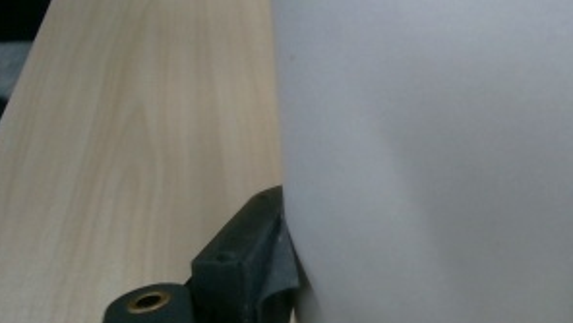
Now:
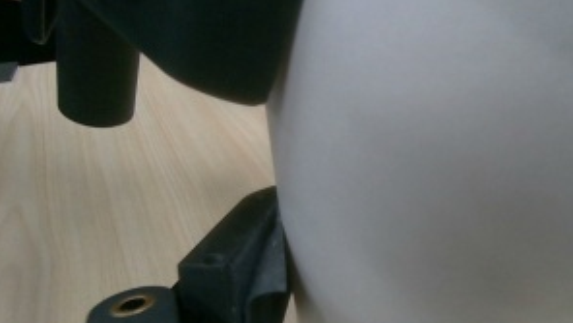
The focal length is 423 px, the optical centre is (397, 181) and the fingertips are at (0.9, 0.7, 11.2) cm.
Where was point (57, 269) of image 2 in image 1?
[168, 181]
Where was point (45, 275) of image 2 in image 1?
[158, 184]
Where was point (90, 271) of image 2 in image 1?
[195, 189]
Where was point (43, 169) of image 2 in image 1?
[165, 69]
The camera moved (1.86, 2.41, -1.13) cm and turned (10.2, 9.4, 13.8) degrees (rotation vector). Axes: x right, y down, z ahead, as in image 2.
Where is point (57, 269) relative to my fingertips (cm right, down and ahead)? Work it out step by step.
In image 1: (168, 181)
Lens distortion: small
With the camera's turn undone = (168, 181) rotated by (-10.2, -9.4, -13.8) degrees = (78, 333)
Parallax in y = 333 - 269 = 64 px
Pixels from centre = 333 - 181 = 152 px
Depth = (focal length × move down - pixels from centre × move ahead) / parallax = (423 × 2.41 - 152 × (-1.13)) / 64 = (1019.43 - (-171.76)) / 64 = 1191.19 / 64 = 18.6 cm
Right of the camera ≈ -15.2 cm
Down from the camera ≈ 3.9 cm
From the fingertips = (right, down, depth) - fingertips = (-15.2, 3.9, 18.6) - (0.9, 0.7, 11.2) = (-16.1, 3.2, 7.4) cm
Between the fingers? no
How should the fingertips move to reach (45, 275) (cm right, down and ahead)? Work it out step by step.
In image 1: (158, 184)
Lens distortion: small
With the camera's turn undone = (158, 184) rotated by (-10.2, -9.4, -13.8) degrees = (66, 340)
Parallax in y = 340 - 275 = 65 px
Pixels from centre = 340 - 181 = 159 px
Depth = (focal length × move down - pixels from centre × move ahead) / parallax = (423 × 2.41 - 159 × (-1.13)) / 65 = (1019.43 - (-179.67)) / 65 = 1199.1 / 65 = 18.4 cm
Right of the camera ≈ -15.5 cm
Down from the camera ≈ 4.2 cm
From the fingertips = (right, down, depth) - fingertips = (-15.5, 4.2, 18.4) - (0.9, 0.7, 11.2) = (-16.4, 3.5, 7.2) cm
Between the fingers? no
